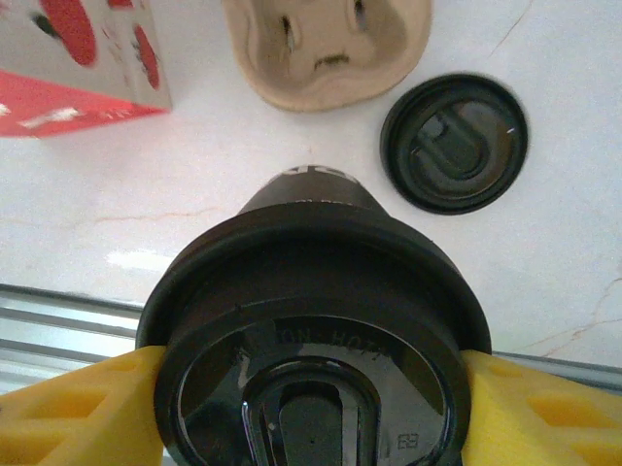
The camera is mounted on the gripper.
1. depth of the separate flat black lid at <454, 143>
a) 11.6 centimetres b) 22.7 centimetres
b
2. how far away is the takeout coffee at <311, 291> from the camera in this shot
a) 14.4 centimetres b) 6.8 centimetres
b
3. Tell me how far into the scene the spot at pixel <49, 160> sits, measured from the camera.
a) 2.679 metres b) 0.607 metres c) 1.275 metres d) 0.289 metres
d
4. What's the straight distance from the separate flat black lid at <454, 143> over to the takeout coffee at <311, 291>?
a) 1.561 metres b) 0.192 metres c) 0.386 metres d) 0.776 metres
b
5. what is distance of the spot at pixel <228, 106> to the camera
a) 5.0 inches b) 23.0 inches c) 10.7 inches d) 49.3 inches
c
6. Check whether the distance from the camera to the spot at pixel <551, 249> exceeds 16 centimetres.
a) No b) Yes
b
